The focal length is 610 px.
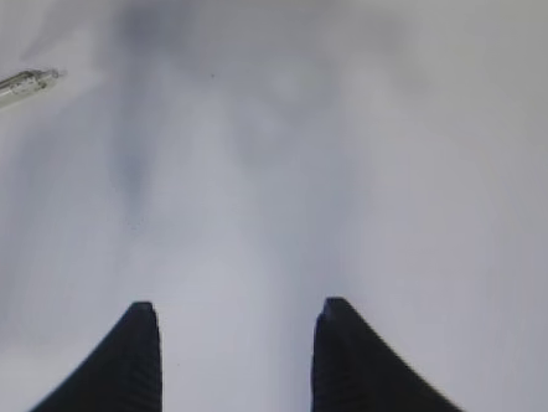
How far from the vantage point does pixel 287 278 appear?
0.38m

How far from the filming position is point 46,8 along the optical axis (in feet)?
1.32

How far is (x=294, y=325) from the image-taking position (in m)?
0.38

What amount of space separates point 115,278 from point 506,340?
0.24 meters

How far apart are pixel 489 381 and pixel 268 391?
0.425ft

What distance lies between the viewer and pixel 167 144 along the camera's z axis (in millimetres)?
391

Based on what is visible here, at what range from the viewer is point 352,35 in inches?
14.83

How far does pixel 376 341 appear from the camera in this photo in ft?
0.33

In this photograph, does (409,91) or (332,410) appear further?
(409,91)

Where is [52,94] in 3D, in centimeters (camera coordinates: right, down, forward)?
(-14.9, -7.5, 40.2)

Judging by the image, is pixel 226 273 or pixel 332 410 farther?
pixel 226 273

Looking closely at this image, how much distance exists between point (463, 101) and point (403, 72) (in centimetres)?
3.9

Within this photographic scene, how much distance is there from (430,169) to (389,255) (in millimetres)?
57

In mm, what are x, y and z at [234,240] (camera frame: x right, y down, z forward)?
(-25, 22, 385)

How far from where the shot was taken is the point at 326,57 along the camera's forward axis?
37.9 centimetres

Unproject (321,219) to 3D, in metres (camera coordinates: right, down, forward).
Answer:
(0.029, 0.008, 0.378)

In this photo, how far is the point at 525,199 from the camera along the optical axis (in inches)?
14.32

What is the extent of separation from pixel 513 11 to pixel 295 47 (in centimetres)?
12.9

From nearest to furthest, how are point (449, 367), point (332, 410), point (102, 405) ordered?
point (102, 405), point (332, 410), point (449, 367)

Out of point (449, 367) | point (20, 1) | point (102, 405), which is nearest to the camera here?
point (102, 405)

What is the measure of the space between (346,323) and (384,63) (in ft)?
0.96

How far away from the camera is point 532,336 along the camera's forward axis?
36.3cm

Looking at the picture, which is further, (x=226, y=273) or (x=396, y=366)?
(x=226, y=273)
